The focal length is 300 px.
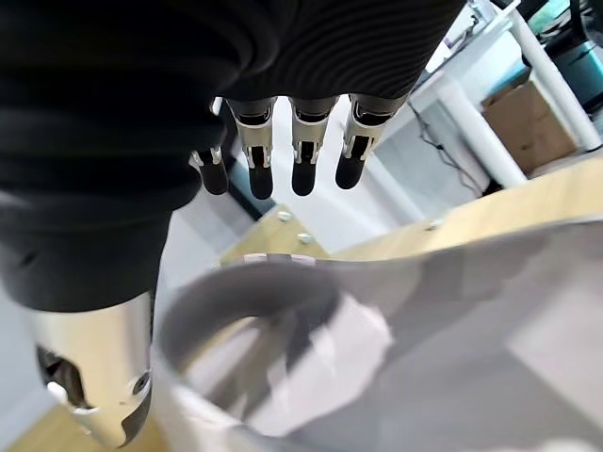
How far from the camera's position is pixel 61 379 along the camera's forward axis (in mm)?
65

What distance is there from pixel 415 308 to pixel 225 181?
4.78 inches

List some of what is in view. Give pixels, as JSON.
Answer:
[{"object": "grey slipper", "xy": [377, 358]}]

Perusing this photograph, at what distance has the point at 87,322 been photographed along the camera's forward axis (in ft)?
0.20

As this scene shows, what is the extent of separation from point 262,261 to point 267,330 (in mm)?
49

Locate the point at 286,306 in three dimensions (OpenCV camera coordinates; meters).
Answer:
(0.000, 0.041, 0.185)

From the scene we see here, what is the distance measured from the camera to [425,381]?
134 mm

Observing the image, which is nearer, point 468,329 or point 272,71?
point 272,71

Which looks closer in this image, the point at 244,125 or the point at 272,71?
the point at 272,71

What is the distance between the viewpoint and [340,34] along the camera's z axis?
6.2 cm

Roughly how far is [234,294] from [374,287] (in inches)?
3.16

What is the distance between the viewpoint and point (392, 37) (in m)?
0.07

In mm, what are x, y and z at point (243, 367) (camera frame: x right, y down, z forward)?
(-27, 77, 181)

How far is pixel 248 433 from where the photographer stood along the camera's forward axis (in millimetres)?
90

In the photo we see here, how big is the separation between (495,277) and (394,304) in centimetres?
4.8

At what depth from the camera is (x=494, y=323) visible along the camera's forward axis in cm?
13.7

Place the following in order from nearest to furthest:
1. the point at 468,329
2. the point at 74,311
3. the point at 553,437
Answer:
the point at 74,311, the point at 553,437, the point at 468,329

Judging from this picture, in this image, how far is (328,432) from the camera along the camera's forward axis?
13.5 centimetres
